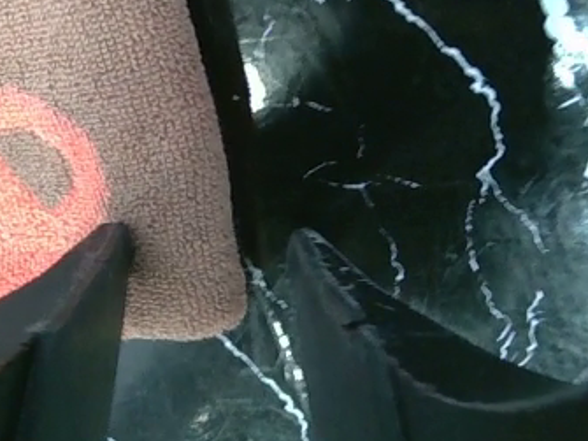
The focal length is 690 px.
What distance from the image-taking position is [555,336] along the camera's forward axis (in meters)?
0.148

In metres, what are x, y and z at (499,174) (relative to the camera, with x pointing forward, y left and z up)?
(0.139, -0.040, 0.009)

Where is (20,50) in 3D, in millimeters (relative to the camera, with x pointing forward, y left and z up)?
(136, 57, 36)

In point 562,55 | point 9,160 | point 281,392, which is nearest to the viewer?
point 562,55

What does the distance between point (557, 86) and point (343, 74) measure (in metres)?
0.040

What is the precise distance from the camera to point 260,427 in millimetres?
175

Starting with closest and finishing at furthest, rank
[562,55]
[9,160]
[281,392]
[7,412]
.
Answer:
[7,412] → [562,55] → [9,160] → [281,392]

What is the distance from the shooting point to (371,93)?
0.139 meters

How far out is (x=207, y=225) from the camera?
5.74 inches

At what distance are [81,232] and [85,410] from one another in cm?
5.6

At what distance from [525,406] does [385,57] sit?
10.1 centimetres

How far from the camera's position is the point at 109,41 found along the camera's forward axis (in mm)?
130

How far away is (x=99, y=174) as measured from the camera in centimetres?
14.4

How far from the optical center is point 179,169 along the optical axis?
0.140 meters

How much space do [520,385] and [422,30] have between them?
3.15 inches

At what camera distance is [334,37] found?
137 millimetres

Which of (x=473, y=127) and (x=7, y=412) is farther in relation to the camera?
(x=473, y=127)

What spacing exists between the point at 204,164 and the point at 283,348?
5.1 cm

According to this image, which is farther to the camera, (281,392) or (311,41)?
(281,392)

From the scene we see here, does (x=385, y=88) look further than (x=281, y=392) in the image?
No

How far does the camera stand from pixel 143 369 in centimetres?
17.7

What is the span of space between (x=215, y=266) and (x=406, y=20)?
0.212 ft

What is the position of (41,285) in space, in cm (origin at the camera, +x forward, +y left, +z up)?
(10.4, 3.9, -1.0)
